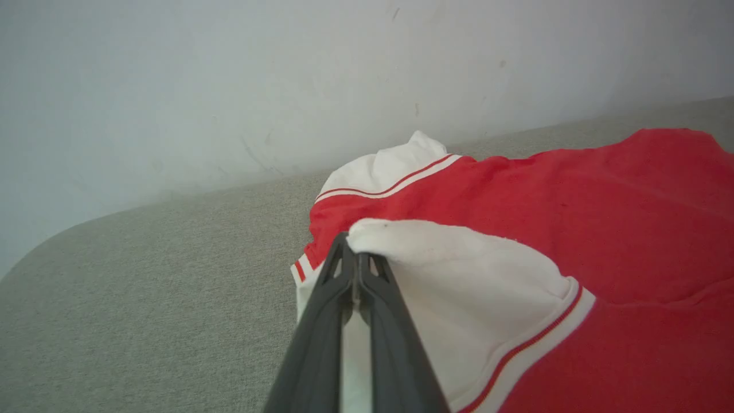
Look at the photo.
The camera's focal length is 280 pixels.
From the lens, point (263,365) is about 6.8 inches away.
Point (269,33) is at a depth of 13.1 inches.
Comparing point (126,32) and point (133,304), the smaller distance from the camera belongs to point (133,304).
In this image, the depth of point (143,307) is roughly 8.7 inches.
Between point (466,41) and point (572,258), the object deeper in the scene is point (466,41).
